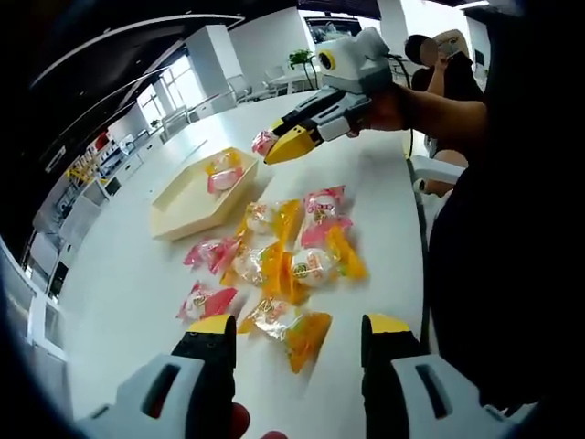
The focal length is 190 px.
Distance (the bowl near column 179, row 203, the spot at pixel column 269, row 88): 3.013 m
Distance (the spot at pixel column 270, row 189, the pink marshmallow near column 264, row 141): 0.081 m
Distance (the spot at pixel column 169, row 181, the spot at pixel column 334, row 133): 0.432 m
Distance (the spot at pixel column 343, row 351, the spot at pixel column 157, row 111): 6.228 m
